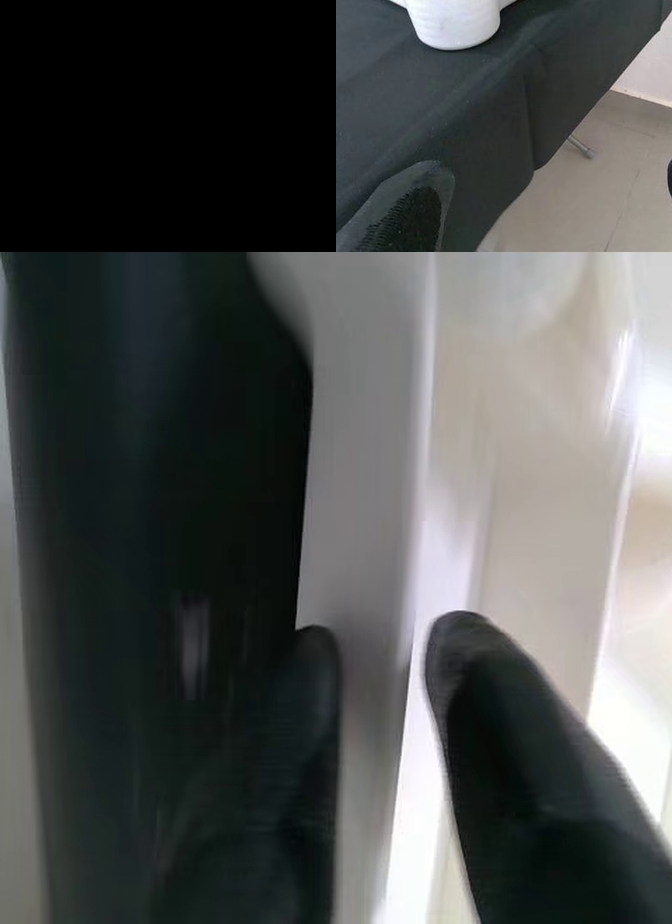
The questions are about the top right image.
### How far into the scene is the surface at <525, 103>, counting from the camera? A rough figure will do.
Estimated at 24 cm.

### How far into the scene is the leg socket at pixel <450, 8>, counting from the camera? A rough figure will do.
Estimated at 21 cm.

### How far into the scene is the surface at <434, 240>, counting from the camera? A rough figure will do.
Estimated at 9 cm.

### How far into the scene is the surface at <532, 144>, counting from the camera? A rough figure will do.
Estimated at 27 cm.

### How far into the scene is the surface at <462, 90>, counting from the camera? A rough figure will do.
Estimated at 22 cm.

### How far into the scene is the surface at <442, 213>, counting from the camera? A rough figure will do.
Estimated at 9 cm.

